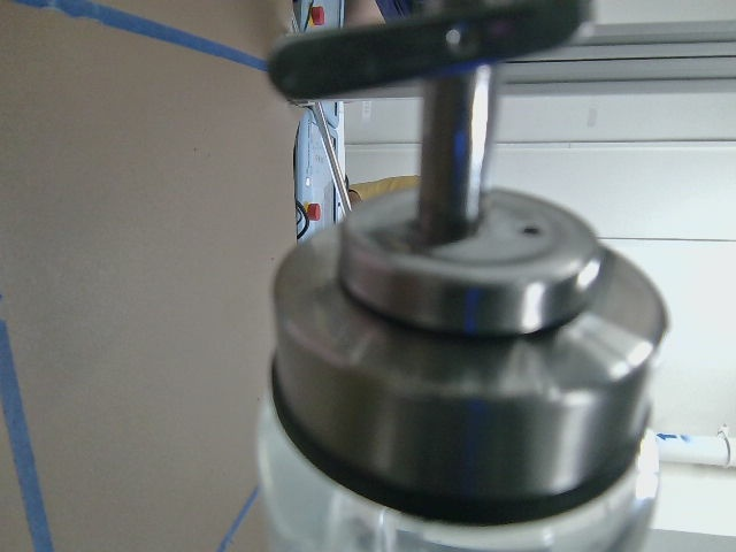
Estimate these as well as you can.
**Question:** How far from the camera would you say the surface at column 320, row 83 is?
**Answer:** 15.8 centimeters

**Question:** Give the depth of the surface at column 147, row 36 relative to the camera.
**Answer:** 32.5 centimeters

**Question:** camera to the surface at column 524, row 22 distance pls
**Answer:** 16.4 centimeters

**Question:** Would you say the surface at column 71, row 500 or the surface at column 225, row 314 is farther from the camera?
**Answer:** the surface at column 225, row 314

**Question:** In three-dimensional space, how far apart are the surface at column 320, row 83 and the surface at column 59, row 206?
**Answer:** 17.2 centimeters

